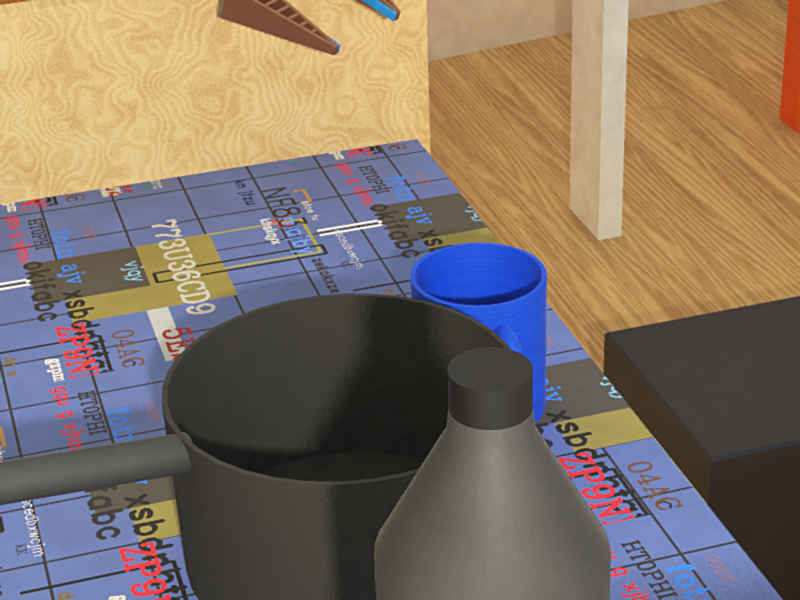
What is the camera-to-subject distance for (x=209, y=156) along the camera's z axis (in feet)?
4.96

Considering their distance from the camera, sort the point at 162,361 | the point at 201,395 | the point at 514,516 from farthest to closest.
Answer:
the point at 162,361
the point at 201,395
the point at 514,516

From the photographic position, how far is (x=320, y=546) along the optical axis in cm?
93.4

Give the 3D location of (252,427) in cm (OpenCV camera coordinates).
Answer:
(-9.0, 7.8, 110.2)

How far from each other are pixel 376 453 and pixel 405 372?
6.4 centimetres

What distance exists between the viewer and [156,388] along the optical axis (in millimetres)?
1218

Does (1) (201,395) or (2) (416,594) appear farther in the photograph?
(1) (201,395)

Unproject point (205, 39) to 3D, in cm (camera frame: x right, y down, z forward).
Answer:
(-15.8, -21.1, 146.2)

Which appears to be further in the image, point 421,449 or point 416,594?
point 421,449

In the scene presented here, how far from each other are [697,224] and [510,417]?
2652 mm

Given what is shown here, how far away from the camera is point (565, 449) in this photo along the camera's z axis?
1.14m

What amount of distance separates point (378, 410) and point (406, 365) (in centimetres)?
4.0

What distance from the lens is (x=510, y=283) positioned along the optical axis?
46.57 inches

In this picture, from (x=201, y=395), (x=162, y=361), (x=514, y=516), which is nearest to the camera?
(x=514, y=516)

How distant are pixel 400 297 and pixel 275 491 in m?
0.20

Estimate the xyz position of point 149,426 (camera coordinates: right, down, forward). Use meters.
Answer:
(-0.164, 0.083, 1.177)

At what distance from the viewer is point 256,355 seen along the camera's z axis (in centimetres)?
108.4

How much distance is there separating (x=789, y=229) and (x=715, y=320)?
0.83m

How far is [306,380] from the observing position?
1107mm

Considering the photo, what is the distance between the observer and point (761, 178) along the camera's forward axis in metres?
3.38

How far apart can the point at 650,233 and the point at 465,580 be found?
8.568ft

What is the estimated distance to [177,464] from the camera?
95.1cm
